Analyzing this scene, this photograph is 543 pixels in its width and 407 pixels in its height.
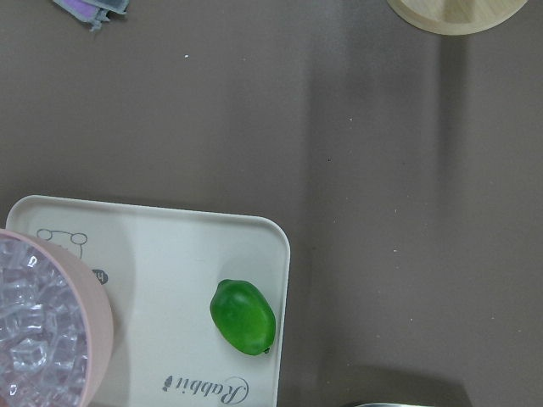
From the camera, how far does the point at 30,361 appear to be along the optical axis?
350 mm

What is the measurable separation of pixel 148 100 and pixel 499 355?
41.6cm

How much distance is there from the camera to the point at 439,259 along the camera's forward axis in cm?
35.9

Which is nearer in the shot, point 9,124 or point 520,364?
point 520,364

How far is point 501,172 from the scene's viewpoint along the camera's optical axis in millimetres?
354

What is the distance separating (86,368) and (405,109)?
353mm

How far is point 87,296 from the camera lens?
32.4 centimetres

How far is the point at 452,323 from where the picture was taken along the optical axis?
35.5 cm

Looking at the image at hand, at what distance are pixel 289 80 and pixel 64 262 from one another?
0.26m

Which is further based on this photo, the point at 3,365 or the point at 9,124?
the point at 9,124

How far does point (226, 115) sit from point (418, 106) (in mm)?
186

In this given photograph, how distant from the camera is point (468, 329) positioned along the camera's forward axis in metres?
0.35

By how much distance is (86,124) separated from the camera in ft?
1.39

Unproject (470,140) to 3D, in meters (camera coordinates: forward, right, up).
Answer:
(0.359, 0.181, 0.057)

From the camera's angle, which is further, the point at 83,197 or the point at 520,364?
the point at 83,197

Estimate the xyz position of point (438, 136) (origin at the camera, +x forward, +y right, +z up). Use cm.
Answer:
(36.4, 15.4, 6.1)

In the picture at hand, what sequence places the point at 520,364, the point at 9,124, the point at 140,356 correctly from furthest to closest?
the point at 9,124
the point at 140,356
the point at 520,364

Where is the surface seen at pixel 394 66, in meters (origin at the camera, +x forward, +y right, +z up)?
(0.373, 0.116, 0.129)

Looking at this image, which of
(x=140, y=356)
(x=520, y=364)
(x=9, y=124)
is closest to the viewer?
(x=520, y=364)

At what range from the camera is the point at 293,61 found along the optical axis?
1.277 ft

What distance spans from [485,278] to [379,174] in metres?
0.13

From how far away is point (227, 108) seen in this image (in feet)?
1.31

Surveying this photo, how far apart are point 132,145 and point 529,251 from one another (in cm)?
39.5
